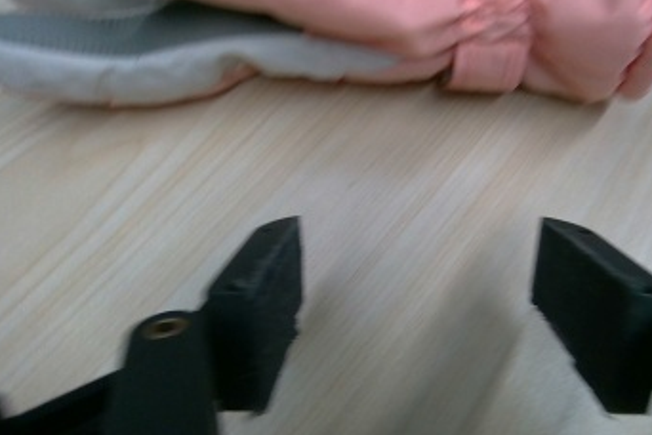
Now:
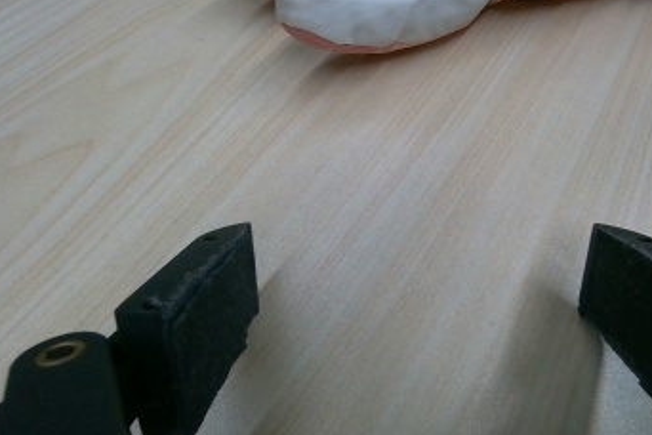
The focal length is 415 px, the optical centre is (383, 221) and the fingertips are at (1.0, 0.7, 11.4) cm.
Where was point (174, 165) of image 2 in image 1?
[219, 167]
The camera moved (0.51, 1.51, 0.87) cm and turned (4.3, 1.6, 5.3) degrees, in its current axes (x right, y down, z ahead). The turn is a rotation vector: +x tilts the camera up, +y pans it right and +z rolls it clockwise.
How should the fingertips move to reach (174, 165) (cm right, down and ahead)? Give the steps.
Same point in image 1: (219, 167)
Lens distortion: small
With the camera's turn undone = (219, 167) rotated by (-4.3, -1.6, -5.3) degrees = (204, 214)
Disparity in y = 214 - 165 = 49 px
Pixels from centre = 214 - 221 = -7 px
Depth = (focal length * move down - pixels from centre * move ahead) / disparity = (415 * 1.51 - (-7) * 0.87) / 49 = (626.65 - (-6.09)) / 49 = 632.74 / 49 = 12.9 cm
Right of the camera = (x - centre x) * depth / focal length = (174 - 383) * 12.9 / 415 = -6.5 cm
Down from the camera = (y - centre y) * depth / focal length = (165 - 221) * 12.9 / 415 = -1.7 cm
Offset = (right, down, depth) - fingertips = (-6.5, -1.7, 12.9) - (1.0, 0.7, 11.4) = (-7.5, -2.4, 1.5) cm
Is that point where the fingertips would close? no
